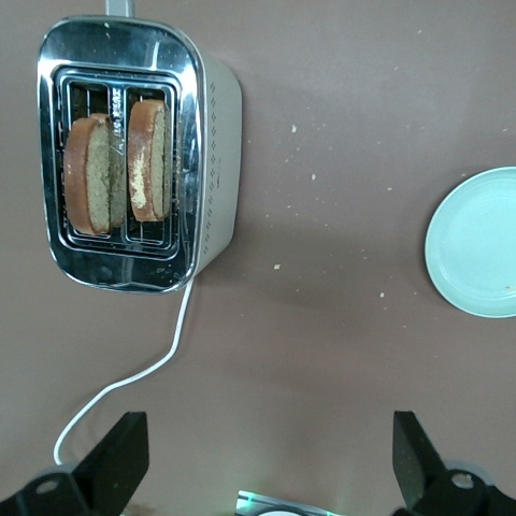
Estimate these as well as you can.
Of the blue plate at (505, 237) and the bread slice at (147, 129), the more compact one in real life is the bread slice.
The move from the bread slice at (147, 129) to the blue plate at (505, 237) in camera left/right, up/down and forward/back is 391 millimetres to the right, 73 millimetres down and 208 millimetres forward.
